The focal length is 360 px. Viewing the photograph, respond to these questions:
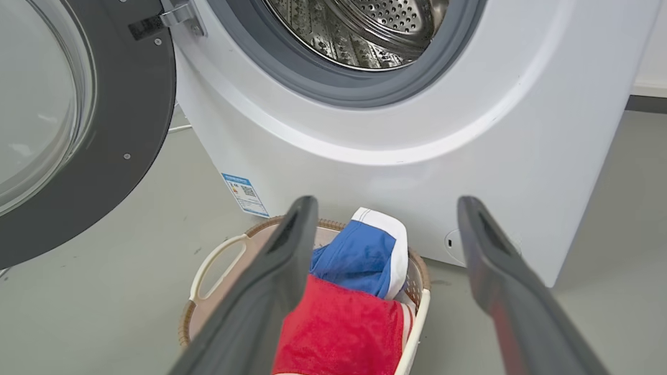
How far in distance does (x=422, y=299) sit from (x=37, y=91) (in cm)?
47.0

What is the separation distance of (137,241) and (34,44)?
552 mm

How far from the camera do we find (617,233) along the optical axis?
1.866 feet

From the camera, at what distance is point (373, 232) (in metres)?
0.492

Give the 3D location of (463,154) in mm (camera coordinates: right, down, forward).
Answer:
(153, -39, 404)

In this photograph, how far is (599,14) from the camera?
0.249 m

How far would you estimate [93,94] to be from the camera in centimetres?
42.9

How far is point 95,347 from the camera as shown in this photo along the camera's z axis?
2.177ft

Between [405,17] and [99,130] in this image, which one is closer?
[99,130]

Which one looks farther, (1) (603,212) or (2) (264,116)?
(1) (603,212)

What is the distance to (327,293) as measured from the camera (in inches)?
18.64

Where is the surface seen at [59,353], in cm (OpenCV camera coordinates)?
(-48.2, 29.4, 67.2)

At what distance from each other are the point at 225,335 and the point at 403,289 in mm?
440

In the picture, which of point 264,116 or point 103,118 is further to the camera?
point 264,116

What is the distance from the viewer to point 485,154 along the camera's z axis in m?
0.390

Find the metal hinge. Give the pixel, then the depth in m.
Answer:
(172,3), 0.460 m

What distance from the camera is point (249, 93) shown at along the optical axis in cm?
53.3

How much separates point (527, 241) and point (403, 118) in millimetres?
239
